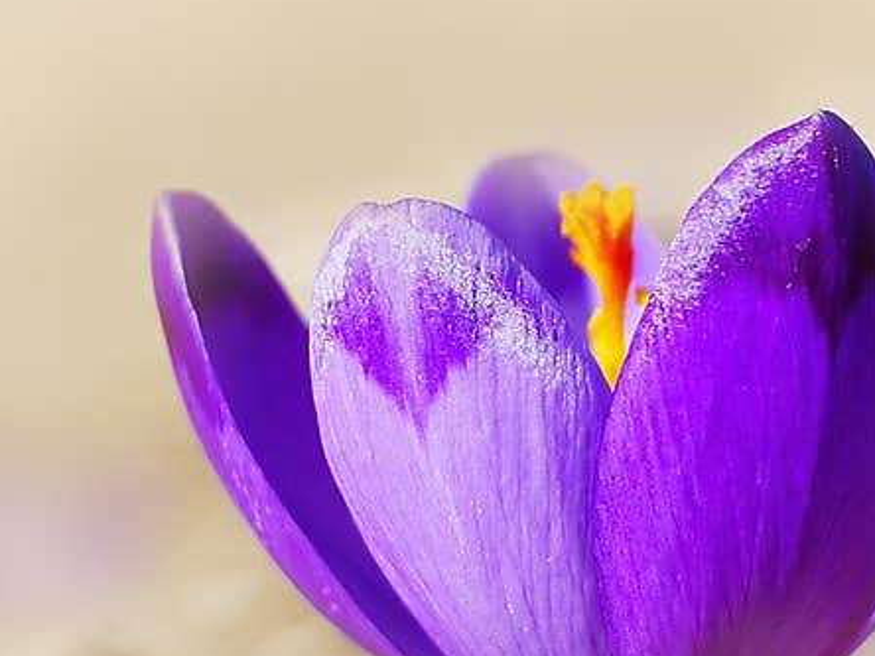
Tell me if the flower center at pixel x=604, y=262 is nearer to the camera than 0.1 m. no
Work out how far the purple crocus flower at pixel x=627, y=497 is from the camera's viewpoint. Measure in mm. 222 mm
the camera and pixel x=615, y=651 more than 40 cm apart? no
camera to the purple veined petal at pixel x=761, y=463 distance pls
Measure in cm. 22.0 cm
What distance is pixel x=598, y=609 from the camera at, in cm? 22.7 cm
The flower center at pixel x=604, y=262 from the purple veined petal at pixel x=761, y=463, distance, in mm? 26 mm
